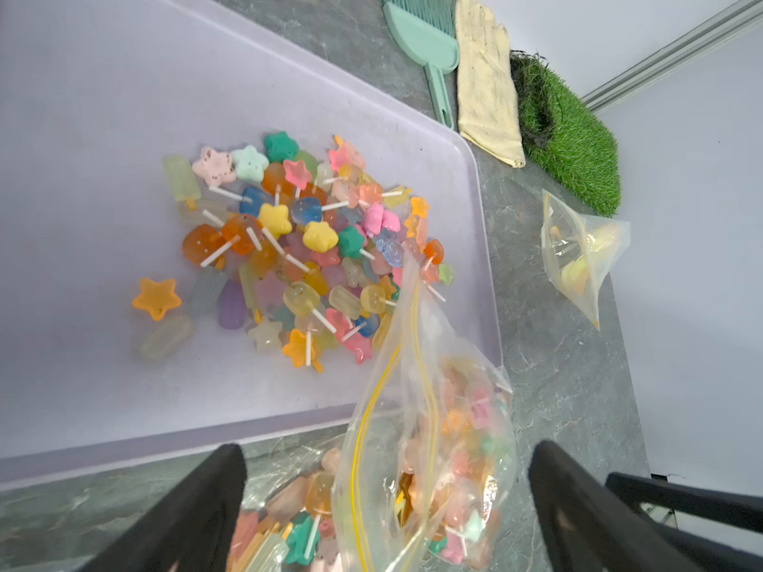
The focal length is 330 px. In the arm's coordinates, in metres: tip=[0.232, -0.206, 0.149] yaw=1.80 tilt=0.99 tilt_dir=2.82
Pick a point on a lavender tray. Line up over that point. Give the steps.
Lavender tray: pixel (63, 192)
Where the gripper would land: (244, 429)
Gap right in the picture ≈ -0.101 m
Gap up in the picture ≈ 0.108 m
Picture right, in the arm's axes = (cos(yaw), sin(yaw)) = (cos(1.80), sin(1.80)) = (-0.227, 0.974)
Picture up, in the arm's axes = (-sin(yaw), cos(yaw)) = (-0.974, -0.227)
Move = gap right × picture right + gap up × picture up = -0.101 × (-0.227, 0.974) + 0.108 × (-0.974, -0.227) = (-0.082, -0.123) m
New position = tip + move = (0.232, -0.206) + (-0.082, -0.123) = (0.150, -0.329) m
Length of the move = √((-0.082)² + (-0.123)²) = 0.148 m
Already lined up (within 0.02 m)? 0.148 ≥ 0.02, so no
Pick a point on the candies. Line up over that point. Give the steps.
Candies: pixel (293, 243)
Where the gripper would land: (244, 429)
Gap right in the picture ≈ 0.011 m
Gap up in the picture ≈ 0.105 m
Picture right, in the arm's axes = (cos(yaw), sin(yaw)) = (cos(1.80), sin(1.80)) = (-0.227, 0.974)
Picture up, in the arm's axes = (-sin(yaw), cos(yaw)) = (-0.974, -0.227)
Move = gap right × picture right + gap up × picture up = 0.011 × (-0.227, 0.974) + 0.105 × (-0.974, -0.227) = (-0.105, -0.013) m
New position = tip + move = (0.232, -0.206) + (-0.105, -0.013) = (0.127, -0.219) m
Length of the move = √((-0.105)² + (-0.013)²) = 0.106 m
Already lined up (within 0.02 m)? 0.106 ≥ 0.02, so no
